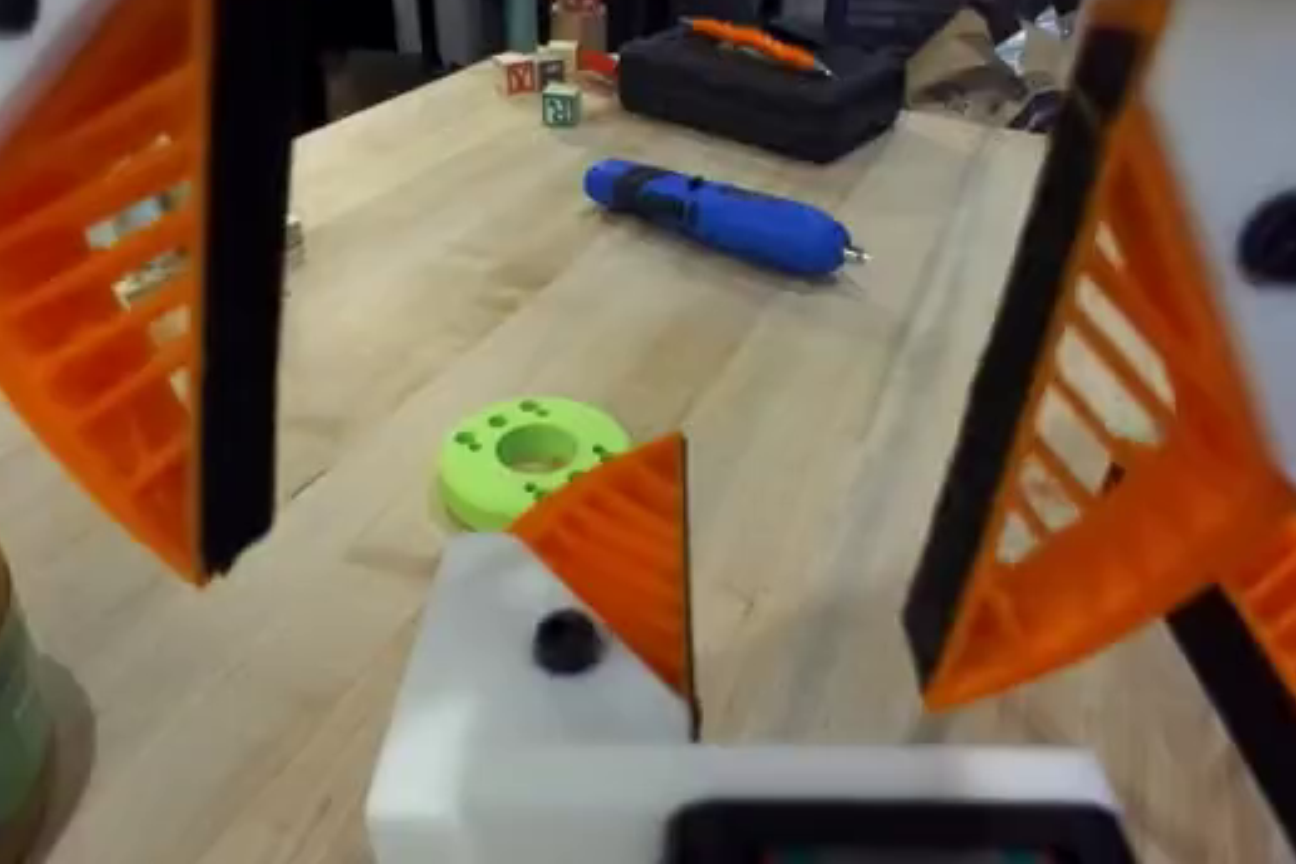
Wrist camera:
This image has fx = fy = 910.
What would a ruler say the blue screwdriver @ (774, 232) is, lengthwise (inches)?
approx. 8.5 inches
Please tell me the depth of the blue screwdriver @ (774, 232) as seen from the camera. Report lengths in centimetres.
approx. 59.9 centimetres
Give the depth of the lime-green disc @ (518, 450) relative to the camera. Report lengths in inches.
approx. 17.0 inches
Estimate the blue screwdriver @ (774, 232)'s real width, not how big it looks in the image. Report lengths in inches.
approx. 1.7 inches
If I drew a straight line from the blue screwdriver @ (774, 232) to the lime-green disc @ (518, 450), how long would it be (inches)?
approx. 10.1 inches
